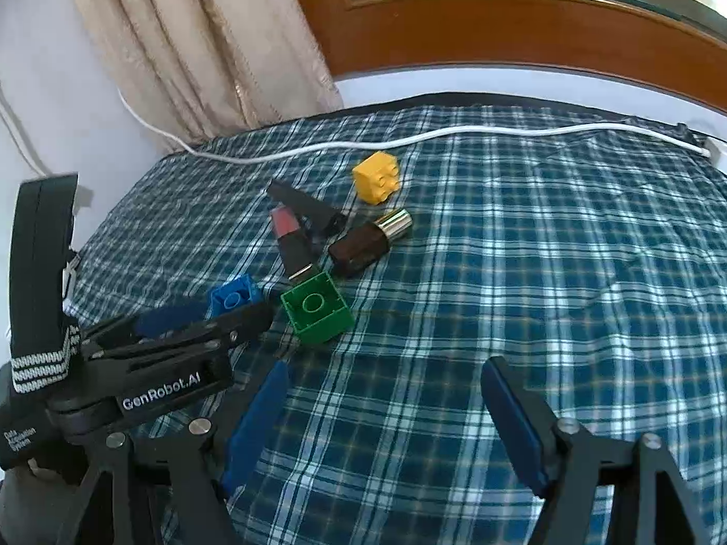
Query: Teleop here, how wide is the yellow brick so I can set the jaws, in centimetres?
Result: 3.9
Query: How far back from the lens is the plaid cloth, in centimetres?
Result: 16.8
